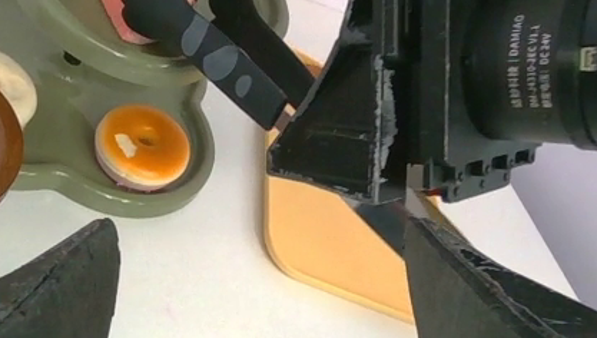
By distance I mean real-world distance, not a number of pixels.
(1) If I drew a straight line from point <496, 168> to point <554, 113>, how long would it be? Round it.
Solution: About 5 centimetres
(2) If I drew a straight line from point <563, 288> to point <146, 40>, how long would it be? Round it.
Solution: About 63 centimetres
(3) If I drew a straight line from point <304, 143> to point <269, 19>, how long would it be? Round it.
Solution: About 21 centimetres
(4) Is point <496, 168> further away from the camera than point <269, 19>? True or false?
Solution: False
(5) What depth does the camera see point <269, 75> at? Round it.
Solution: About 30 centimetres
